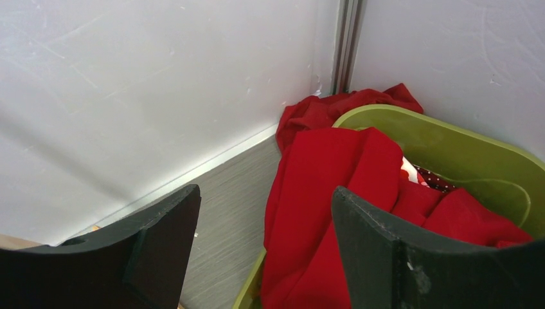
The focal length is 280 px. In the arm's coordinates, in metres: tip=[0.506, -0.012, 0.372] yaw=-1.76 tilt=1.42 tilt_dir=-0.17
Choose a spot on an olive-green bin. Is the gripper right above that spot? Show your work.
Olive-green bin: at (485, 165)
Where the gripper would land: (287, 256)
Gap right in the picture ≈ 0.265 m
Gap up in the picture ≈ 0.118 m
Picture right, in the arm's axes = (cos(yaw), sin(yaw)) = (cos(-1.76), sin(-1.76)) = (-0.188, -0.982)
Picture up, in the arm's axes = (-sin(yaw), cos(yaw)) = (0.982, -0.188)
Move = gap right × picture right + gap up × picture up = 0.265 × (-0.188, -0.982) + 0.118 × (0.982, -0.188) = (0.066, -0.282) m
New position = tip + move = (0.506, -0.012) + (0.066, -0.282) = (0.572, -0.294) m
Distance to move = √(0.066² + (-0.282)²) = 0.290 m
Lined up (within 0.02 m)? 0.290 ≥ 0.02, so no
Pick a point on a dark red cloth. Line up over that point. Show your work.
Dark red cloth: at (315, 112)
Where the gripper would land: (287, 256)
Gap right in the picture ≈ 0.053 m
Gap up in the picture ≈ 0.287 m
Picture right, in the arm's axes = (cos(yaw), sin(yaw)) = (cos(-1.76), sin(-1.76)) = (-0.188, -0.982)
Picture up, in the arm's axes = (-sin(yaw), cos(yaw)) = (0.982, -0.188)
Move = gap right × picture right + gap up × picture up = 0.053 × (-0.188, -0.982) + 0.287 × (0.982, -0.188) = (0.272, -0.106) m
New position = tip + move = (0.506, -0.012) + (0.272, -0.106) = (0.778, -0.118) m
Distance to move = √(0.272² + (-0.106)²) = 0.292 m
Lined up to begin with (within 0.02 m)? 0.292 ≥ 0.02, so no
